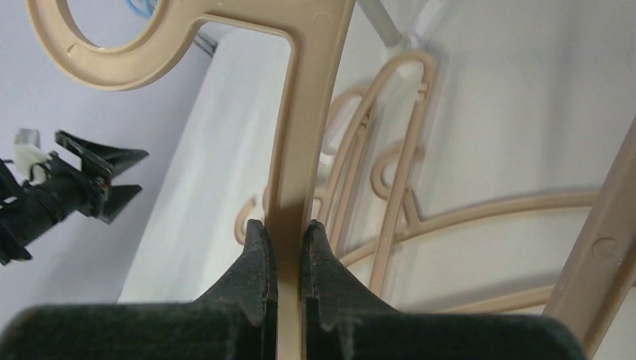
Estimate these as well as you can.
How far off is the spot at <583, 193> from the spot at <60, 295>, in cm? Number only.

90.7

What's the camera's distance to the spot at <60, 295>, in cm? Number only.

76.8

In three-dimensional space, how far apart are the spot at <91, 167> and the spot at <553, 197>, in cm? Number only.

55.9

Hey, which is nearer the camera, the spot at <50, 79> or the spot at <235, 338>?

spot at <235, 338>

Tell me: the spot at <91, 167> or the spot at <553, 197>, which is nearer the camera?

spot at <553, 197>

